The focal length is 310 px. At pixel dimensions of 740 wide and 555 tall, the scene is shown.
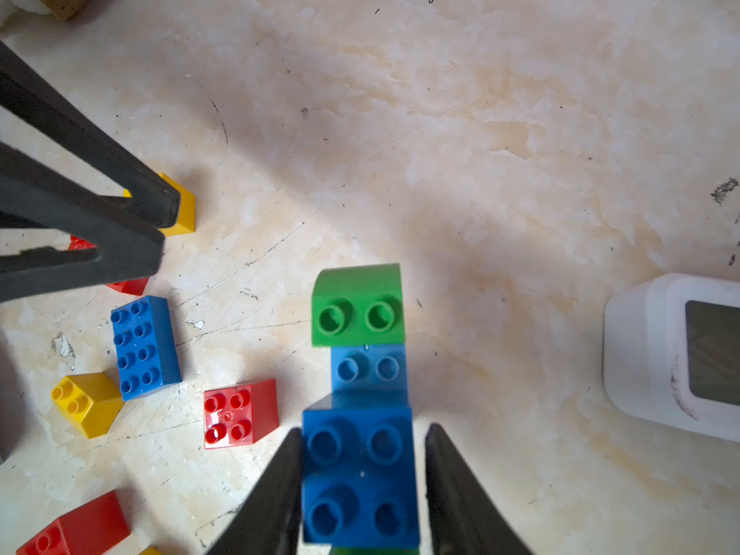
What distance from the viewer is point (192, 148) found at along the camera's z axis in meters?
0.27

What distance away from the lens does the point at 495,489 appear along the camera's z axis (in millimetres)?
200

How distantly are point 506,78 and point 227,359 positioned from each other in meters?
0.30

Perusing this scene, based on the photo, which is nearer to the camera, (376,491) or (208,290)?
(376,491)

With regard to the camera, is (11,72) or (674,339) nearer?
(11,72)

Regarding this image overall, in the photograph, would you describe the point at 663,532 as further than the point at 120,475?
No

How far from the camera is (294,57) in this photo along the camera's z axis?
27.9 cm

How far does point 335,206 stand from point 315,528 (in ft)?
0.66

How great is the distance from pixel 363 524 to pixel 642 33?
0.37 m

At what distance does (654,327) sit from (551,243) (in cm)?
7.6

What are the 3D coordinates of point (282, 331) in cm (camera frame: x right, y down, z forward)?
(-6.6, 3.8, 23.1)

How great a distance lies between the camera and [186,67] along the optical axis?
0.945ft

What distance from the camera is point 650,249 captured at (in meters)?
0.22

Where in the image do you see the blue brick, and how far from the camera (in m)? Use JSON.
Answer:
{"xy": [360, 475], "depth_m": 0.084}

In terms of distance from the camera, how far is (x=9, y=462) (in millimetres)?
231

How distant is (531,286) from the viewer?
222mm

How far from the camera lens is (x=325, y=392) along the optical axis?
220mm

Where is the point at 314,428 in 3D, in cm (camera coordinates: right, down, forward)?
(-1.5, 3.8, 8.5)
